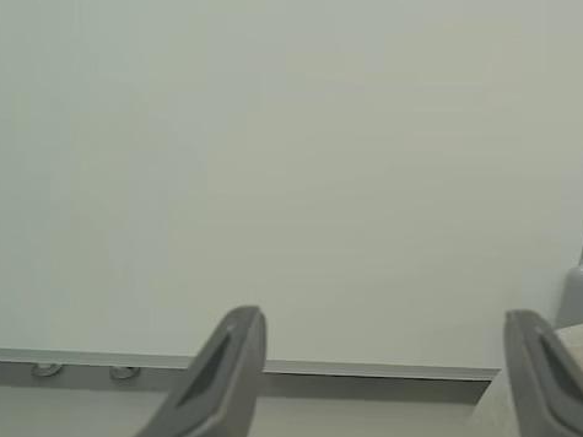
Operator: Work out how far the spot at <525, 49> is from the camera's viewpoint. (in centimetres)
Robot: 55.4cm
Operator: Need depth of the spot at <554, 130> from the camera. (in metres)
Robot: 0.583m
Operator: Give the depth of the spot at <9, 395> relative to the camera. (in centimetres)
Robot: 80.6cm
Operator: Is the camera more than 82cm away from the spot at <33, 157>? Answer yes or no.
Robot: no
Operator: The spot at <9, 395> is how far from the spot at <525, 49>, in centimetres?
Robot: 74.7cm
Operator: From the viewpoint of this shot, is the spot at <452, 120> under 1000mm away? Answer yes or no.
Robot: yes
